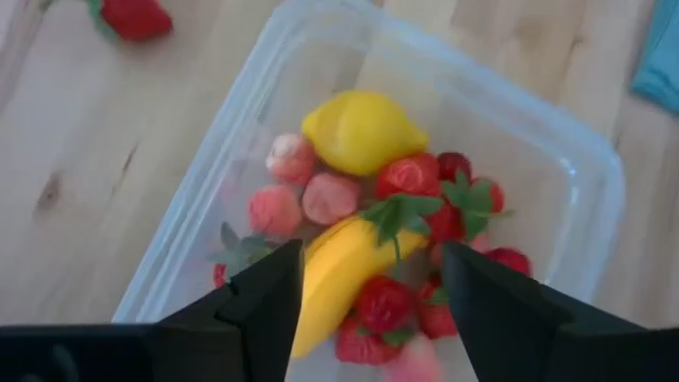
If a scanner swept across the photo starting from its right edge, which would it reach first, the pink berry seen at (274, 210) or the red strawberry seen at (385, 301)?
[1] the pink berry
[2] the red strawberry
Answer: 2
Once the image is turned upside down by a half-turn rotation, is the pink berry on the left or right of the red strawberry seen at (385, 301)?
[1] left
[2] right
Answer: 2
